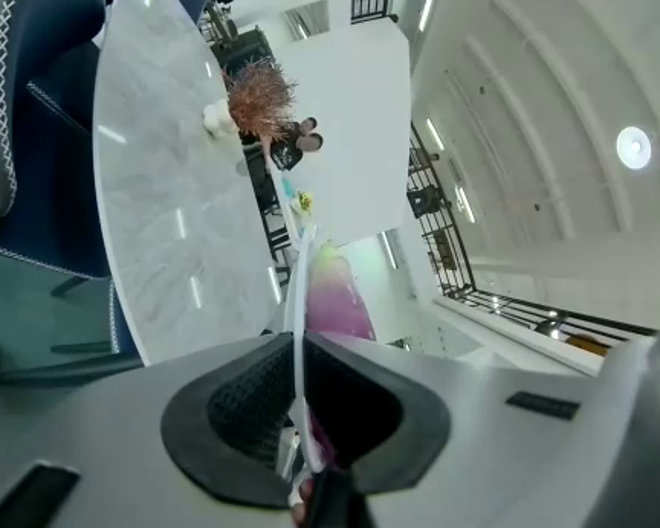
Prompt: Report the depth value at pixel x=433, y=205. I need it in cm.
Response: 512 cm.

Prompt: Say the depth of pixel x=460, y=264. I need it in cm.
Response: 535 cm.

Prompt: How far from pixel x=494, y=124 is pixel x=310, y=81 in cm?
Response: 497 cm.

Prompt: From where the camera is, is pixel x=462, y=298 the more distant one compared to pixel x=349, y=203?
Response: Yes.

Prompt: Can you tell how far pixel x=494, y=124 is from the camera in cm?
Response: 484 cm.

